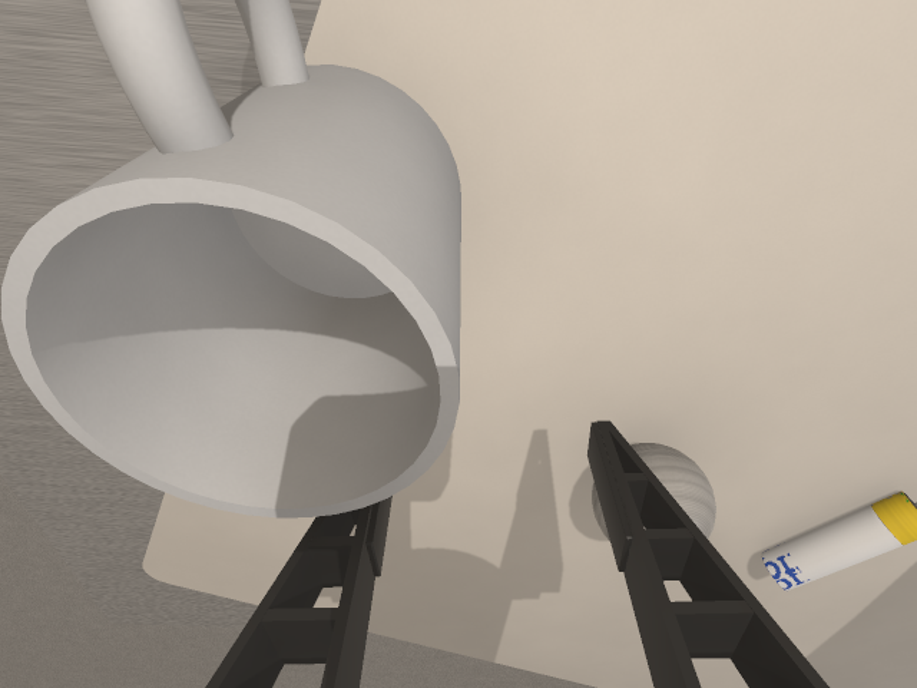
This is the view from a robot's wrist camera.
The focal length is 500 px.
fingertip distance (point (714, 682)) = 344 millimetres
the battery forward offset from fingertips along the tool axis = 40 millimetres
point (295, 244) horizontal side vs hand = Left
